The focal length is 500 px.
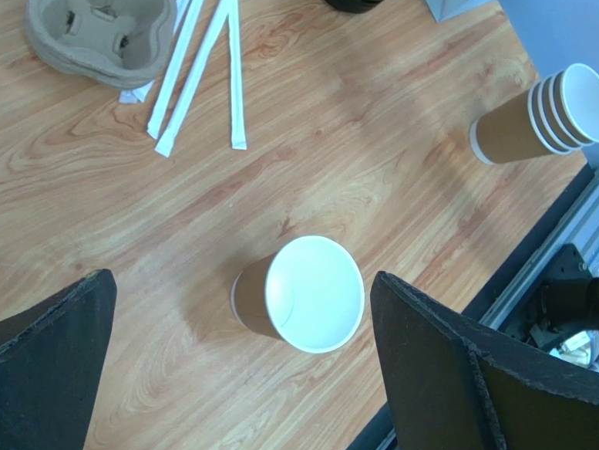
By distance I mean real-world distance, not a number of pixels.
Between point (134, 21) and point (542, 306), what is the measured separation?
56.7 cm

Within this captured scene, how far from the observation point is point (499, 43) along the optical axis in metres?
0.732

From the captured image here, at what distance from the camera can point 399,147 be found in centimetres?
59.0

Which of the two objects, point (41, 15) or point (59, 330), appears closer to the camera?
point (59, 330)

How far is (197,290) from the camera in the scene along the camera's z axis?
42.8cm

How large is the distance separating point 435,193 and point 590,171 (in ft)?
1.177

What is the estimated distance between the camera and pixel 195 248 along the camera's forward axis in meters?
0.434

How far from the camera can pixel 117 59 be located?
1.323 feet

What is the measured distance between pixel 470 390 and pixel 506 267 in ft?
2.025

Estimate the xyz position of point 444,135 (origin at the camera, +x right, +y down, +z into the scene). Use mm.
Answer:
(175, -110, 635)

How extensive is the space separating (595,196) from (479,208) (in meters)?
0.255

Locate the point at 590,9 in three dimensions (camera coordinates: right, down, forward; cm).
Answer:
(40.6, -30.3, 74.5)

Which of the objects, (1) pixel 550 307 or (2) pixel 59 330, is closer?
(2) pixel 59 330

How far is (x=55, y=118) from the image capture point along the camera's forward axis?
0.387 metres

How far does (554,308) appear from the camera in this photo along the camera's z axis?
636 millimetres

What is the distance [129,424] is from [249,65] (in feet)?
1.140

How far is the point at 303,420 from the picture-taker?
0.462 metres

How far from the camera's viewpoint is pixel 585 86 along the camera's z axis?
567 millimetres

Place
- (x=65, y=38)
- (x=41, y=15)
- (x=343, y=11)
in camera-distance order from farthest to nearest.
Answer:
(x=343, y=11) → (x=65, y=38) → (x=41, y=15)

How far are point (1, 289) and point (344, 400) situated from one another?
1.055ft

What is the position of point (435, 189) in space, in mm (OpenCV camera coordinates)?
(158, -42, 610)

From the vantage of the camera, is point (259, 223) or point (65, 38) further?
point (259, 223)

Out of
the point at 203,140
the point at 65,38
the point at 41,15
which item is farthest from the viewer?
the point at 203,140
